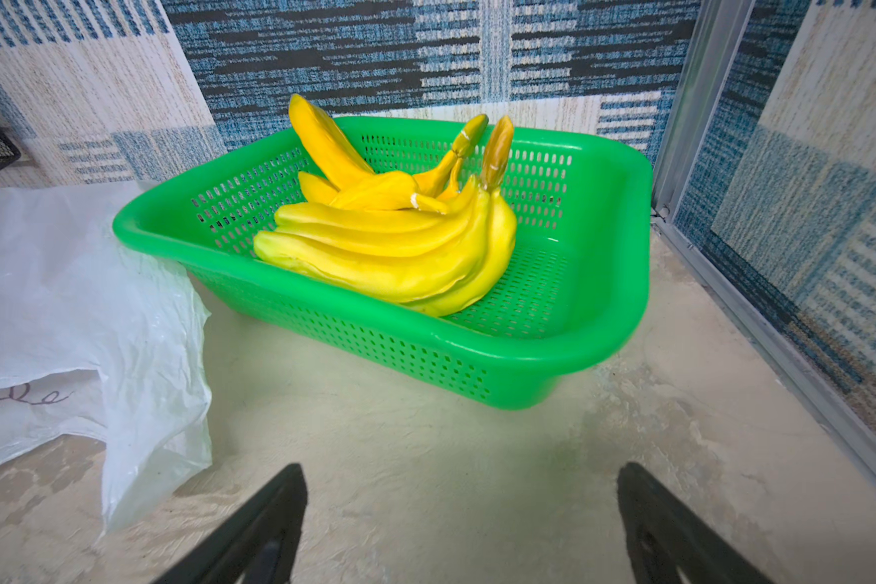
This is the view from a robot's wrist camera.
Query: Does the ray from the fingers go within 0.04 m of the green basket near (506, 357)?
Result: Yes
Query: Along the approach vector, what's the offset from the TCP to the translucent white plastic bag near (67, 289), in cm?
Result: 12.8 cm
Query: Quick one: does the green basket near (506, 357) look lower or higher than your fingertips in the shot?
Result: Higher
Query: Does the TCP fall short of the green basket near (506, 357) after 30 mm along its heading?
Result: Yes
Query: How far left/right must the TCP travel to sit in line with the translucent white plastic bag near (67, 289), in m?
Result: Left by 0.253 m
